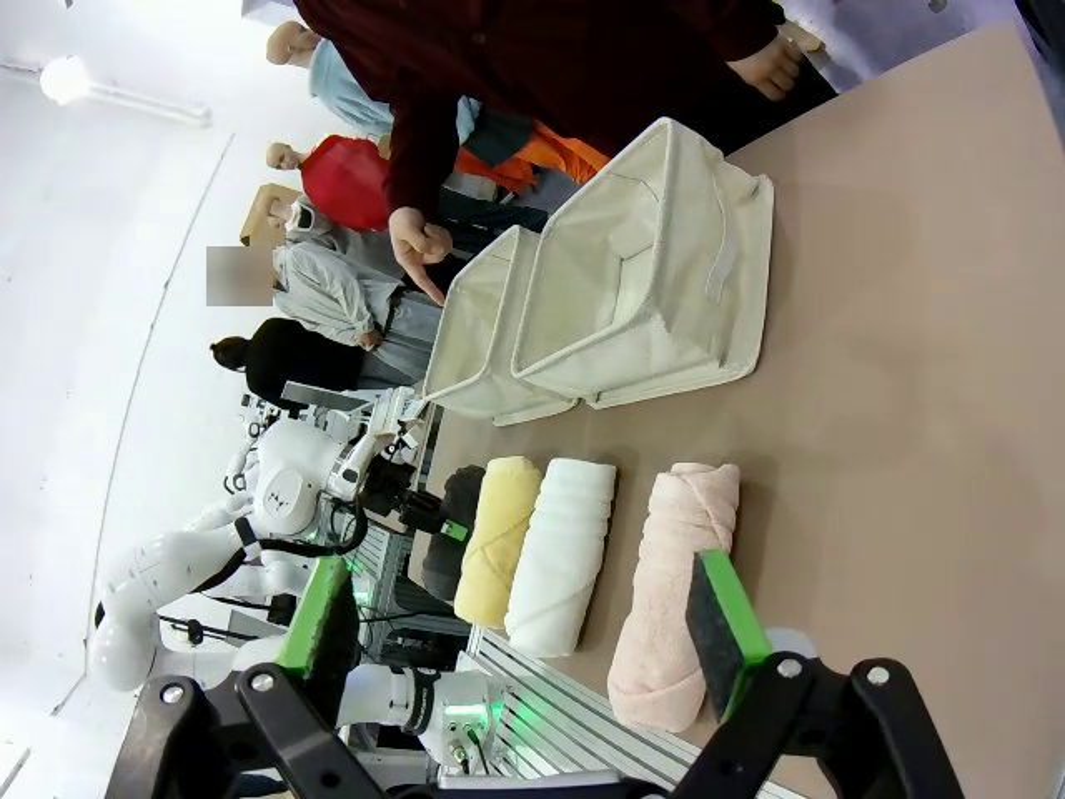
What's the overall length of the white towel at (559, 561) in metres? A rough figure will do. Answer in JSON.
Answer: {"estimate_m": 0.21}
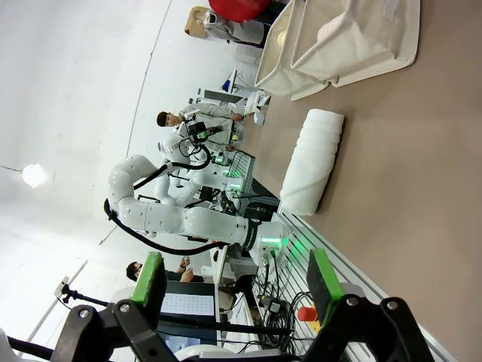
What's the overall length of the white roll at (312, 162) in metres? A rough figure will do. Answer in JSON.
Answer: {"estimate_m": 0.21}
